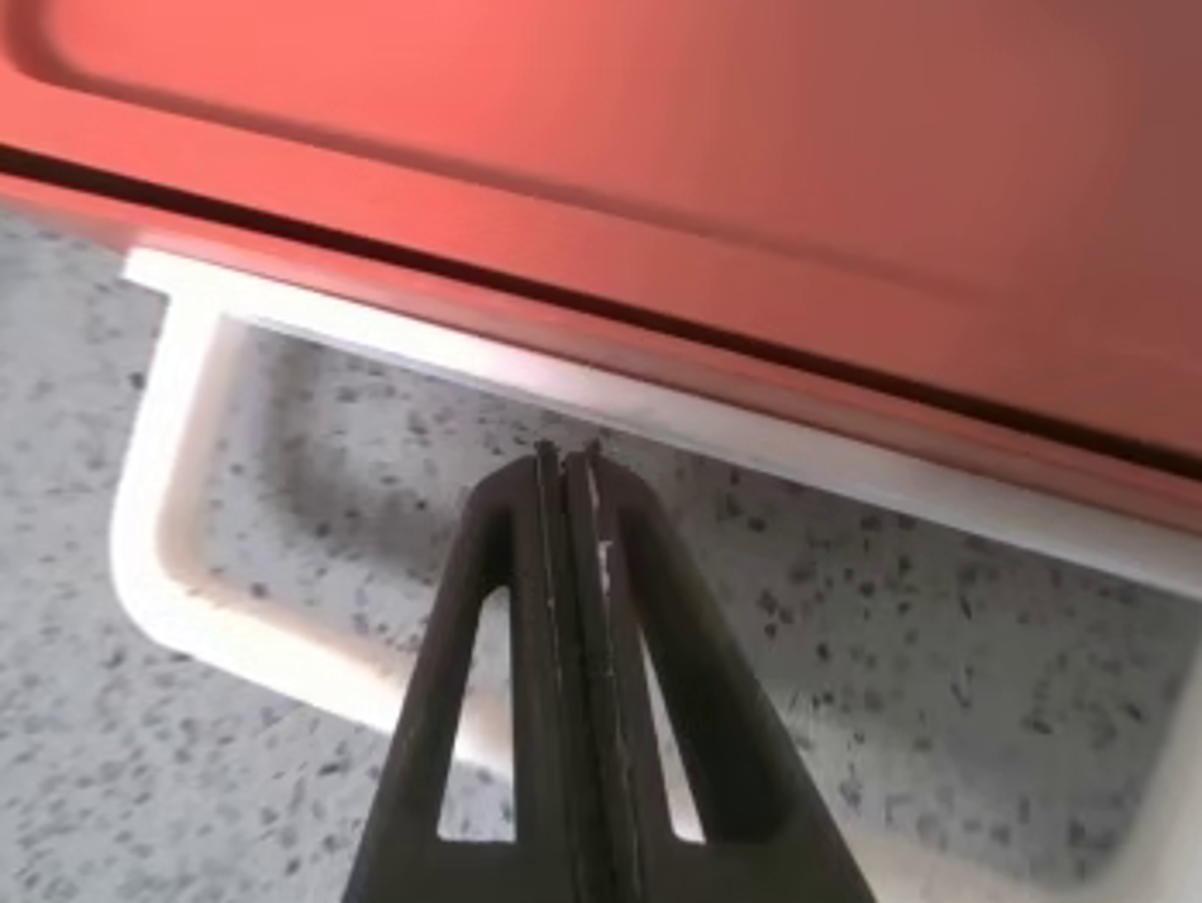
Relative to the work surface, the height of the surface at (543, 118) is 7.6cm.
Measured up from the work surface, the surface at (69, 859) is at 0.0cm.
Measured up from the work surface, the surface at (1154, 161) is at 7.6cm.
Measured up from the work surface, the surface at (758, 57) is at 7.6cm.
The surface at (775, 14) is 7.6cm above the work surface.
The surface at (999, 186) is 7.7cm above the work surface.
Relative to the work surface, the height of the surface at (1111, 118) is 7.6cm.
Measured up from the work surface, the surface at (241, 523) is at 0.0cm.
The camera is 18.6cm above the work surface.
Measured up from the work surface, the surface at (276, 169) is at 8.0cm.
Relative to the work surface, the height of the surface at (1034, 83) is 7.6cm.
